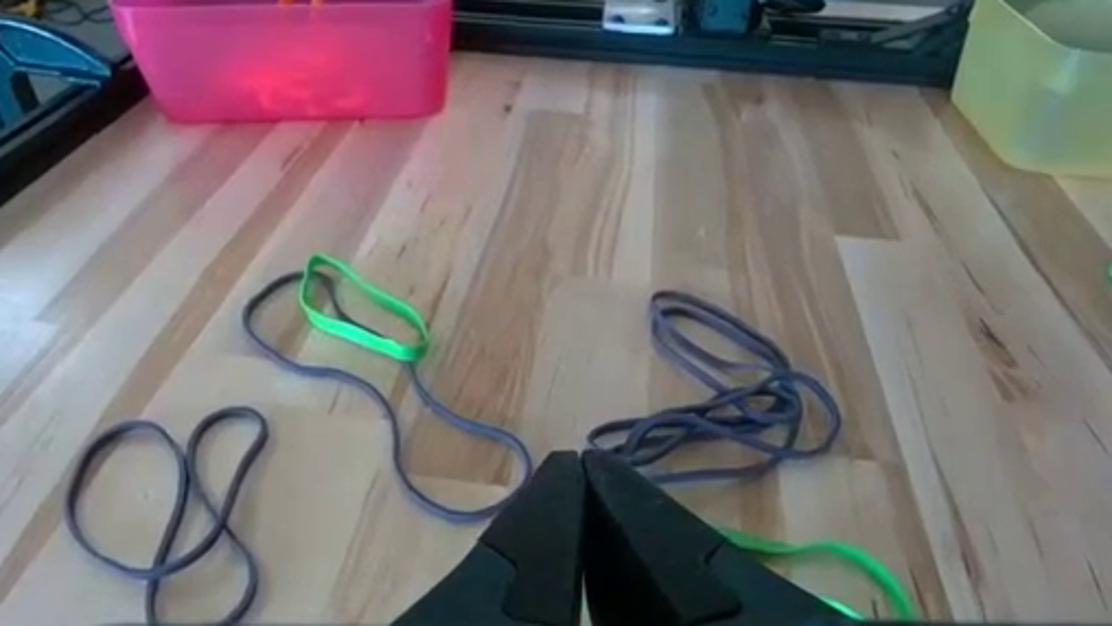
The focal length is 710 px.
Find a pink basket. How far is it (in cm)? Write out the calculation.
Position in the image: (246, 60)
Edge pixels: (125, 42), (447, 42)
Size in pixels = 447 - 125 = 322 px
Physical size ≈ 17.3 cm
Distance from the camera = focal length * physical size / size in pixels = 710 * 17.3 / 322 = 38.1 cm
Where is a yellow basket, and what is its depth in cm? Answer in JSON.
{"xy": [1089, 64], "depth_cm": 34.5}
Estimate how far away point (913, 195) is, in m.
0.371
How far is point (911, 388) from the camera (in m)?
0.266
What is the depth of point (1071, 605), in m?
0.202
